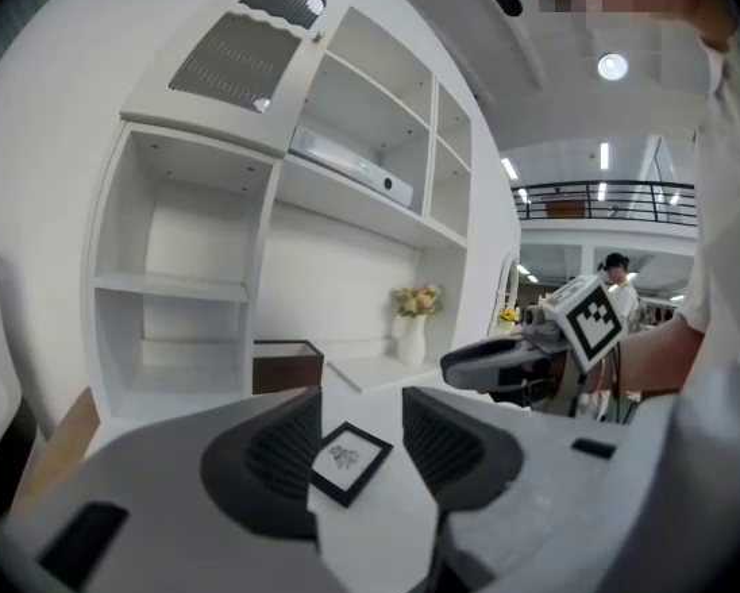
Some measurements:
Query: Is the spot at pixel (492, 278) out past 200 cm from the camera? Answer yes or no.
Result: No.
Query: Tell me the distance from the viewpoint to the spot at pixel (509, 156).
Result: Approximately 341.9 cm.
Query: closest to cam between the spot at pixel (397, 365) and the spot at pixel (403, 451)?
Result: The spot at pixel (403, 451).
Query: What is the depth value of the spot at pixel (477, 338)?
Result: Approximately 148.0 cm.
